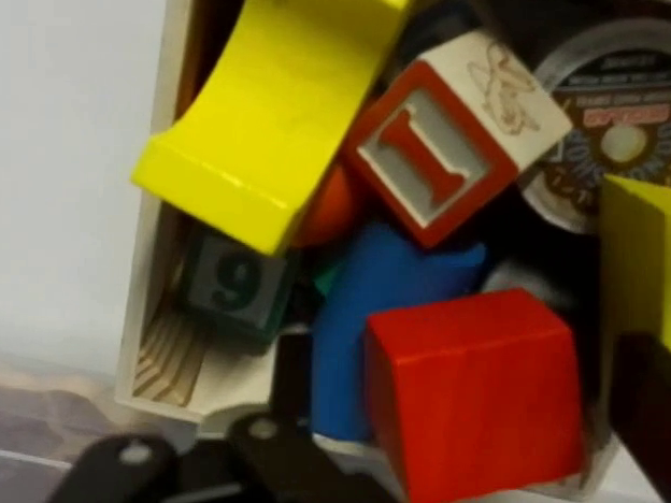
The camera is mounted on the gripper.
Q: To stop the red-and-cream letter cube at (466, 120) from being pushed sideways into the yellow arch-shaped block at (237, 160), which side of the red-and-cream letter cube at (466, 120) should a stopper go on, left or right, as the camera sees it?
A) right
B) left
A: B
Q: Is the red-and-cream letter cube at (466, 120) neither right of the centre nor in the exact middle of the photo?
A) yes
B) no
A: B
Q: To reach the yellow arch-shaped block at (237, 160) starting at the red block at (471, 368), which would be the wrong way to move in the image, left or right?
A) right
B) left
A: A
Q: If you swept your eyes down from the top edge of the picture, which of the red-and-cream letter cube at (466, 120) or the blue block at (394, 276) would you come to first?
A) the blue block
B) the red-and-cream letter cube
A: B
Q: Measured horizontally, which side edge of the photo is a longer distance from the red block at (471, 368): right or left?
A) right
B) left
A: B
